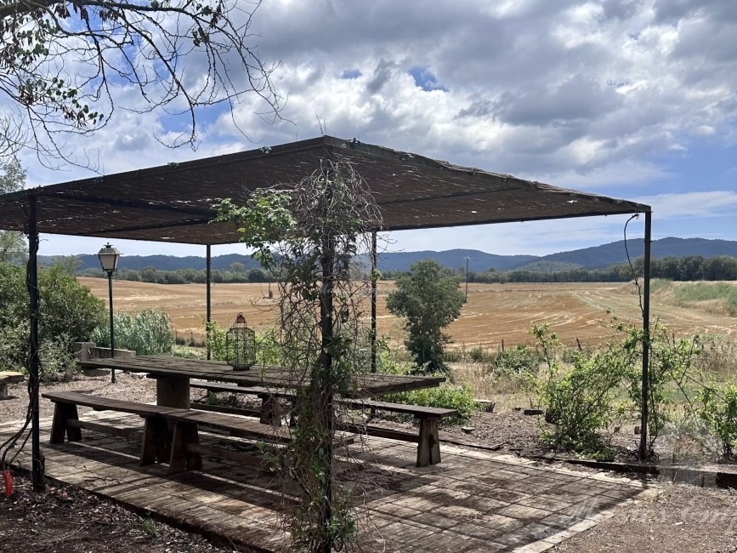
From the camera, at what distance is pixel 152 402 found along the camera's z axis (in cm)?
942

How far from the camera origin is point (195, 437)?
18.1 ft

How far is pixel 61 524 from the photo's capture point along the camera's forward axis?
4.29 meters

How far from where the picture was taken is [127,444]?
662 centimetres

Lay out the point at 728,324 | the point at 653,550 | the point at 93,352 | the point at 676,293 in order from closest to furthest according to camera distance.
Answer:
the point at 653,550 < the point at 93,352 < the point at 728,324 < the point at 676,293

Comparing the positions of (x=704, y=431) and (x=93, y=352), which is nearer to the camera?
(x=704, y=431)

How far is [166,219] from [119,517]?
11.1 ft

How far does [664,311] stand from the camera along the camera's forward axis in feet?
134

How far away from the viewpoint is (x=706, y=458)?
17.7 ft

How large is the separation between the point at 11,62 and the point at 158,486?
3432mm

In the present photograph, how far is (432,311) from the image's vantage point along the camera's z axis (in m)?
18.0

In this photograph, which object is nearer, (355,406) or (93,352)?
(355,406)

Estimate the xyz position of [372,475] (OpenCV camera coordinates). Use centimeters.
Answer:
(3, 155, 534)

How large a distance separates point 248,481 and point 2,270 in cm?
1080

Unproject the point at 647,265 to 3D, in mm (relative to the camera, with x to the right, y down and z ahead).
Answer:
(2218, -92, 5466)

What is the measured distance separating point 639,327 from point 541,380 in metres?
1.07

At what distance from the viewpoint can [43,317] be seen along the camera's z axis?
42.9ft

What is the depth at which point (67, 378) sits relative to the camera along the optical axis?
11.7 meters

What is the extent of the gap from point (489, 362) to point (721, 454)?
13.3 metres

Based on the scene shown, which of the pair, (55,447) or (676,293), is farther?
(676,293)

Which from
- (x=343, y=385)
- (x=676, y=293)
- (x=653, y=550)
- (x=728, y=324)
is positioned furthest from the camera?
(x=676, y=293)

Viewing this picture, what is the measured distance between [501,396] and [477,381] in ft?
8.48

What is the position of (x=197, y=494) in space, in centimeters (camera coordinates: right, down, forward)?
(-121, 154, 482)
